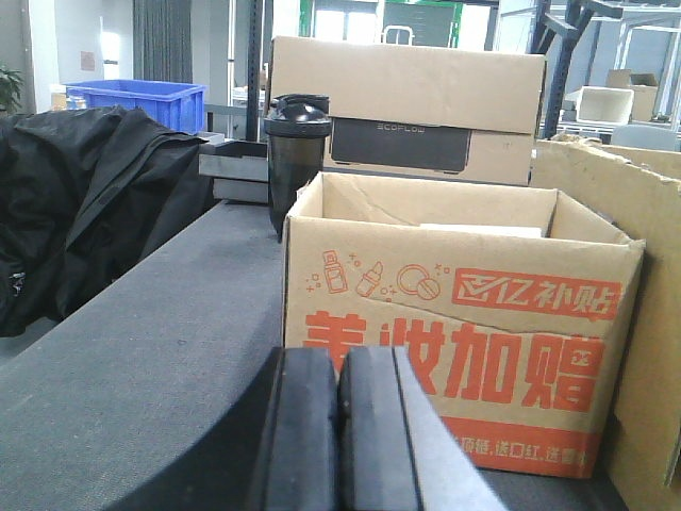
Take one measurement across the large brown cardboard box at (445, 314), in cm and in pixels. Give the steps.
True size ≈ 20.2 cm
Edges: (286, 285), (621, 347)
Apparent size = sqrt((621 - 286)^2 + (347 - 285)^2) = 341 px
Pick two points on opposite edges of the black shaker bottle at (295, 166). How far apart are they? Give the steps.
True size ≈ 7.2 cm
Edges: (268, 168), (321, 165)
Apparent size = sqrt((321 - 268)^2 + (168 - 165)^2) = 53 px
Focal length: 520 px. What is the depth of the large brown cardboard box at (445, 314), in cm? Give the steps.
Distance = focal length * true size / apparent size = 520 * 20.2 / 341 = 30.8 cm
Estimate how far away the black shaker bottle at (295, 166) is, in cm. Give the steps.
Distance = focal length * true size / apparent size = 520 * 7.2 / 53 = 70.6 cm
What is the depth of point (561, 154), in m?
0.476
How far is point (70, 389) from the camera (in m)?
0.383
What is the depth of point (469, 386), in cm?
32.9
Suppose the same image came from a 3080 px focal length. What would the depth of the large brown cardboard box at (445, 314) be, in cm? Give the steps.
Distance = focal length * true size / apparent size = 3080 * 20.2 / 341 = 182.5 cm
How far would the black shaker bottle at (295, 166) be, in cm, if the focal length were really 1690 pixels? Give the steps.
Distance = focal length * true size / apparent size = 1690 * 7.2 / 53 = 229.6 cm
